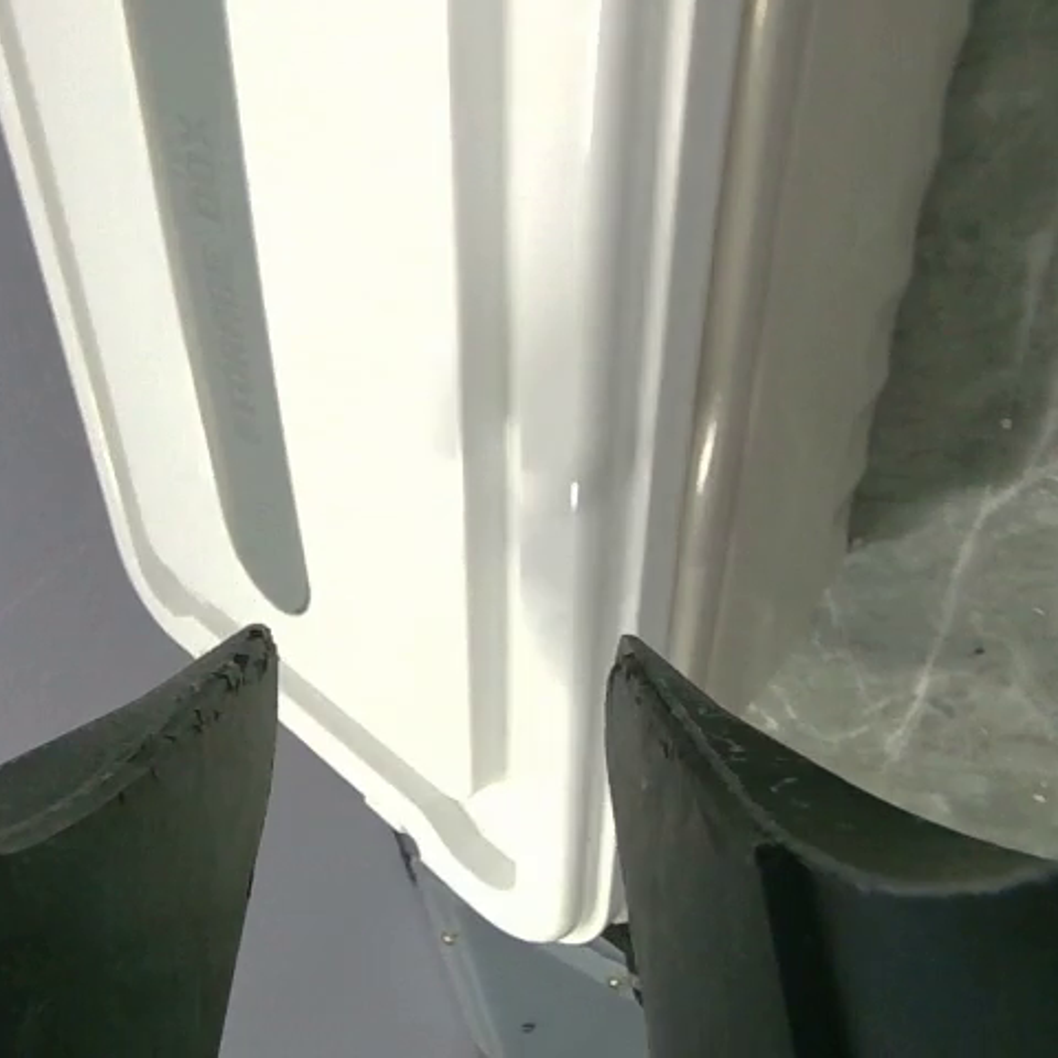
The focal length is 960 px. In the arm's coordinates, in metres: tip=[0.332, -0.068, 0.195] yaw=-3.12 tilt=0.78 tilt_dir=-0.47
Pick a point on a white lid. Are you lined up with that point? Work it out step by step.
White lid: at (481, 155)
Going straight down, the gripper lands at: (559, 569)
Error right in the image ~ -0.017 m
Error up in the image ~ 0.067 m
Image right, in the arm's axes = (cos(yaw), sin(yaw)) = (cos(-3.12), sin(-3.12)) = (-1.000, -0.022)
Image up, in the arm's axes = (-sin(yaw), cos(yaw)) = (0.022, -1.000)
Move = error right * image right + error up * image up = -0.017 * (-1.000, -0.022) + 0.067 * (0.022, -1.000) = (0.018, -0.067) m
Goal = tip + move = (0.332, -0.068) + (0.018, -0.067) = (0.350, -0.135) m
Length of the move = sqrt(0.018**2 + (-0.067)**2) = 0.069 m
Lined up (within 0.02 m)? 0.069 >= 0.02, so no
